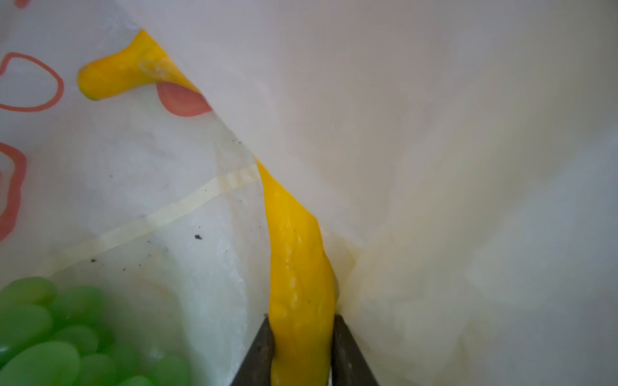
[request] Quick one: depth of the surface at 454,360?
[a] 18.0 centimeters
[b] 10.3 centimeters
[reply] b
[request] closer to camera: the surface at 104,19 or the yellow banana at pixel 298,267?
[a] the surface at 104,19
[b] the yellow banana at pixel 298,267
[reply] b
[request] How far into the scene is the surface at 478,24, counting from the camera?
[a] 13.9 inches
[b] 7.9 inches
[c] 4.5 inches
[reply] c
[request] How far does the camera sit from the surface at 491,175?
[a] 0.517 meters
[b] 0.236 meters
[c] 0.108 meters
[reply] c
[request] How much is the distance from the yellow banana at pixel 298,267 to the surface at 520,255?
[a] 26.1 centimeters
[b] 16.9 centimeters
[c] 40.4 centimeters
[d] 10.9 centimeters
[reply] d
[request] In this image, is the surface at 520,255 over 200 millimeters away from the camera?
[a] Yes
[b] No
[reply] b
